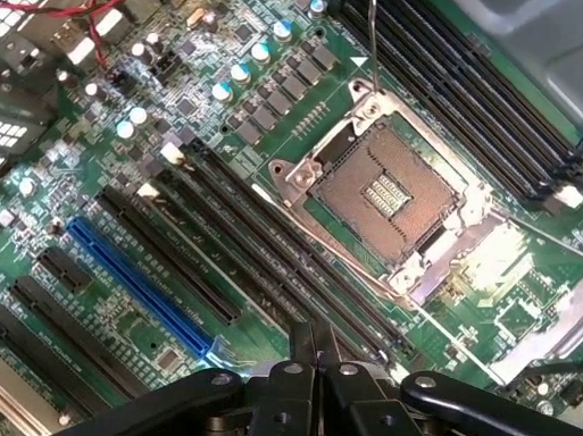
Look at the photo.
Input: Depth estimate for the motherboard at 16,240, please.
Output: 8.6 inches
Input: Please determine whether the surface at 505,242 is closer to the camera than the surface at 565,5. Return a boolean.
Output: false
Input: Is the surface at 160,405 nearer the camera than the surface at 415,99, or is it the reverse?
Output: the surface at 160,405
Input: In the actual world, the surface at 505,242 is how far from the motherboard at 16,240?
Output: 9.6 inches
